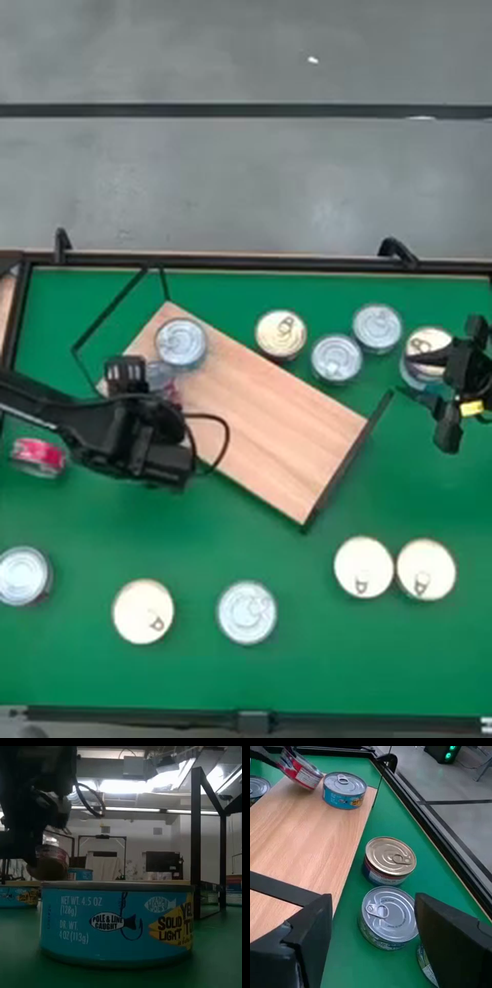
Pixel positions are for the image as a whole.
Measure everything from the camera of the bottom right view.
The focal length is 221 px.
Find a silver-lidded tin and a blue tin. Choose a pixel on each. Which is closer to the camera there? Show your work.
Silver-lidded tin: pixel (389, 914), depth ≈ 30.4 cm
Blue tin: pixel (344, 790), depth ≈ 40.7 cm
Depths: 30.4 < 40.7
Closer to the camera: silver-lidded tin
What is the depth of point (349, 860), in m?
0.333
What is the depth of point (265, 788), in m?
0.452
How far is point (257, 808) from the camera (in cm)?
37.5
